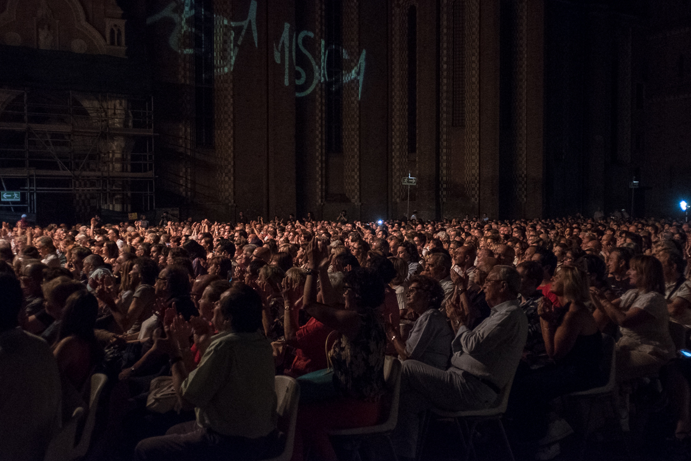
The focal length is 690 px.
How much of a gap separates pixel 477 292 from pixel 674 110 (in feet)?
129

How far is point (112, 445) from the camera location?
468 centimetres

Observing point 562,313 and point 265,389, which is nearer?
point 265,389

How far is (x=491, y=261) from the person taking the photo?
7287 millimetres

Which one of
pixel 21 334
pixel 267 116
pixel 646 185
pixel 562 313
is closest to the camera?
pixel 21 334

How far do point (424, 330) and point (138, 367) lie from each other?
6.84 feet

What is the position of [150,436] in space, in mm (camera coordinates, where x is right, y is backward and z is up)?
(-1318, -4697, -1391)

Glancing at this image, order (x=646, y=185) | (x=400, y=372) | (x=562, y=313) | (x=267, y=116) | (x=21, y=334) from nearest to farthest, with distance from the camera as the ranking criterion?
(x=21, y=334) → (x=400, y=372) → (x=562, y=313) → (x=267, y=116) → (x=646, y=185)

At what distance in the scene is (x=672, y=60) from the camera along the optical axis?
4059 cm

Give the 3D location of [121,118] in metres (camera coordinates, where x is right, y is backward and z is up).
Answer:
(-8.59, -26.58, 4.29)

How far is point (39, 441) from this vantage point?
11.3 ft

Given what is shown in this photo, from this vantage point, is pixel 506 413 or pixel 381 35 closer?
pixel 506 413

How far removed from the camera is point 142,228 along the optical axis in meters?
18.3

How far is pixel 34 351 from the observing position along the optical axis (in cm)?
338

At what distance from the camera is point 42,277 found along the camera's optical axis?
21.0 feet

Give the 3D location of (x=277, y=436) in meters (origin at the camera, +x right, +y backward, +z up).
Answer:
(-0.40, -4.05, -1.20)

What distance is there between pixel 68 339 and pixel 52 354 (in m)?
0.60

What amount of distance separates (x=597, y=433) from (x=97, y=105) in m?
24.1

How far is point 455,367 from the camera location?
4907 millimetres

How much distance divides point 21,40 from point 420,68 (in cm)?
1754

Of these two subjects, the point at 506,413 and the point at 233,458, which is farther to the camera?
the point at 506,413

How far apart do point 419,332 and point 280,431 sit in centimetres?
148

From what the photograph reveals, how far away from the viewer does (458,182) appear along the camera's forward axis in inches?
1338
